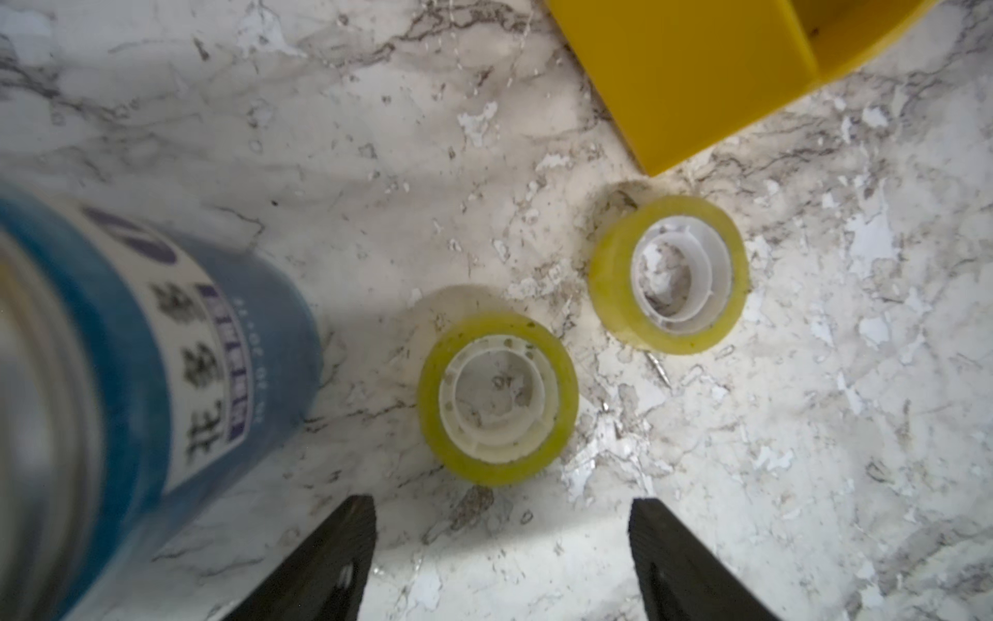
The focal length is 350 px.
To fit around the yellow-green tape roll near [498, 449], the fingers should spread 2 inches.
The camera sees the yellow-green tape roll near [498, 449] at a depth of 4 inches.
